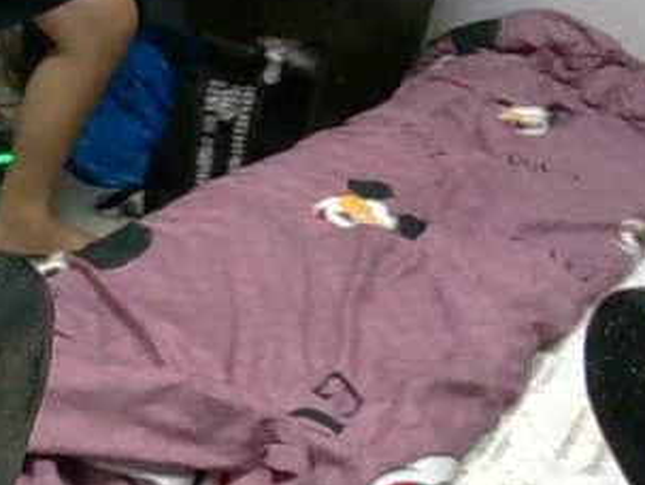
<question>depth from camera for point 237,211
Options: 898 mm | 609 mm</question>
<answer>898 mm</answer>
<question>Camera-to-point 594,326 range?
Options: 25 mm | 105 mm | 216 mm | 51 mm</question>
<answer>105 mm</answer>
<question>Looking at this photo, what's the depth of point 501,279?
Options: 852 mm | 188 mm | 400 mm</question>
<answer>852 mm</answer>
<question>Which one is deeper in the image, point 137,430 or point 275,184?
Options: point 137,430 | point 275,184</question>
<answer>point 275,184</answer>
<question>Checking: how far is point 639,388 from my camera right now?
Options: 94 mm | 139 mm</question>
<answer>94 mm</answer>
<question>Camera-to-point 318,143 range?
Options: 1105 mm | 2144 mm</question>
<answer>1105 mm</answer>
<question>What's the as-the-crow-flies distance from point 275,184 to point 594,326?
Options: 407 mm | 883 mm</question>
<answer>883 mm</answer>
